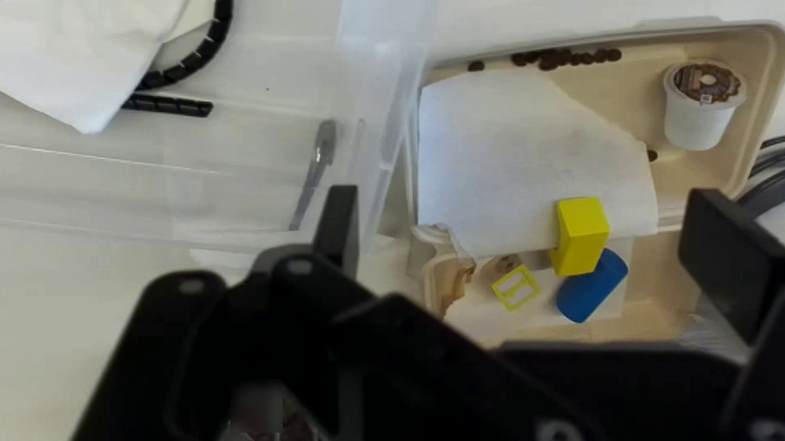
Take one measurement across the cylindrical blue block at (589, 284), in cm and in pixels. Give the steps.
Real span ≈ 6.7 cm
Opposite edges: (561, 314), (619, 255)
Span in the image = √((619 - 561)² + (314 - 255)²) = 83 px
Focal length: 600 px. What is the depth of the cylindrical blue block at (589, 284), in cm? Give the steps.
Depth = focal length · real span / span in the image = 600 · 6.7 / 83 = 48.4 cm
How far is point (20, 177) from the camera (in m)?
0.407
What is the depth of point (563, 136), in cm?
42.3
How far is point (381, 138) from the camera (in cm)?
42.1
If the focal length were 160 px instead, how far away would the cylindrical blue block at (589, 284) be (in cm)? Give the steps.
Depth = focal length · real span / span in the image = 160 · 6.7 / 83 = 12.9 cm
